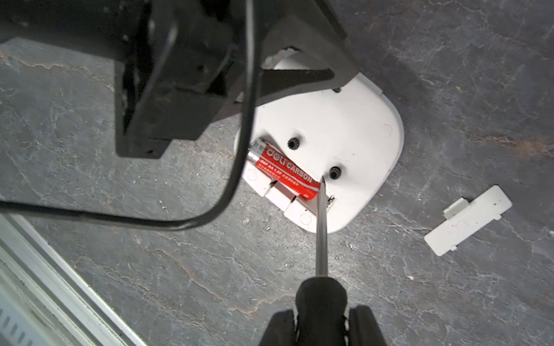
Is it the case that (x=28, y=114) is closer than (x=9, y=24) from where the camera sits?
No

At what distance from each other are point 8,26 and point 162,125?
3.8 cm

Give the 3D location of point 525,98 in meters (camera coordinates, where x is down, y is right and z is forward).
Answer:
(-0.043, 0.152, 0.160)

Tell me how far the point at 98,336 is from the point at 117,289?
0.06 m

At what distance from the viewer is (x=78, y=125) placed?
28.3 centimetres

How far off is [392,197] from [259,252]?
111mm

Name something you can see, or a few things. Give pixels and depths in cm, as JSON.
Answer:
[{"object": "screwdriver", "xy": [319, 303], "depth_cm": 8.1}, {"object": "battery", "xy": [287, 175], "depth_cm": 18.4}, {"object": "alarm", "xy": [362, 133], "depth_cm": 16.3}]

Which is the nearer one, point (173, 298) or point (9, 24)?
point (9, 24)

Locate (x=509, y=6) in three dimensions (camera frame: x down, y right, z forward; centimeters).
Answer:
(-9.2, 13.8, 15.6)

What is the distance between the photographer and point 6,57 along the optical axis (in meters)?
0.30

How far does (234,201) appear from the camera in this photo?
24.3 cm

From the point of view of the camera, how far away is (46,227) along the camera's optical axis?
1.046 ft

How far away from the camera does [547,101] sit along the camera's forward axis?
157 millimetres

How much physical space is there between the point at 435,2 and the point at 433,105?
0.192ft

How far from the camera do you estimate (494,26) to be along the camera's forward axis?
16.0 cm

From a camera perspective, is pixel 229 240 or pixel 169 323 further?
pixel 169 323

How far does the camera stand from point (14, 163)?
0.32 meters

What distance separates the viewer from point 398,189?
197mm
